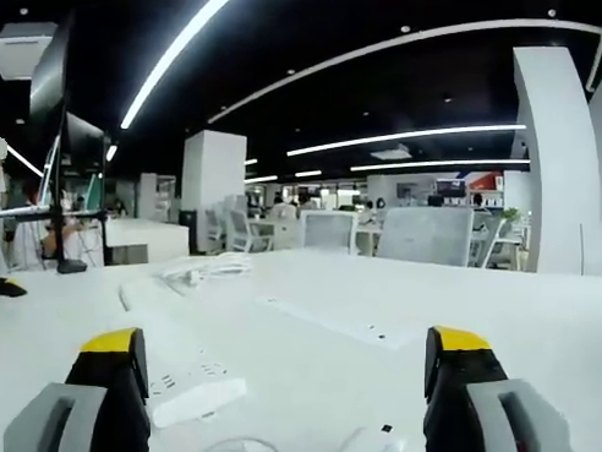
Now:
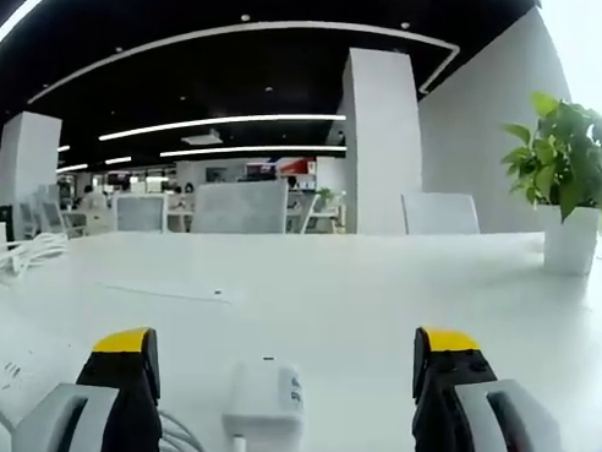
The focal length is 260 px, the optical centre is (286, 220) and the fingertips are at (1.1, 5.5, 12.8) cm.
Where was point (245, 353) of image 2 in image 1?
[378, 408]
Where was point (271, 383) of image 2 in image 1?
out of view
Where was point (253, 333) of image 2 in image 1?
[399, 391]
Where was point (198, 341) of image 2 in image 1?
[344, 386]
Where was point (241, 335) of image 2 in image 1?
[384, 388]
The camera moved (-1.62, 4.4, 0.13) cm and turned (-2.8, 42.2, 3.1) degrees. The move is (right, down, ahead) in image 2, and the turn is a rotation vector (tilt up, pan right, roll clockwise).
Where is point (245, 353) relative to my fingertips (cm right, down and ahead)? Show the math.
Same point in image 1: (378, 408)
Lens distortion: too large to triangulate
Depth: about 18.8 cm
Right of the camera: about -3.3 cm
Down from the camera: about 10.7 cm
Offset = (right, down, depth) - fingertips = (-3.3, 10.7, 18.8) - (1.1, 5.5, 12.8) = (-4.4, 5.2, 6.0) cm
Between the fingers? no
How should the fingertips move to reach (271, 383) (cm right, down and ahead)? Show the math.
Same point in image 1: out of view, so can't triangulate
Depth: about 10.7 cm
Right of the camera: about -0.7 cm
Down from the camera: about 7.9 cm
Offset = (right, down, depth) - fingertips = (-0.7, 7.9, 10.7) - (1.1, 5.5, 12.8) = (-1.8, 2.4, -2.1) cm
Between the fingers? no
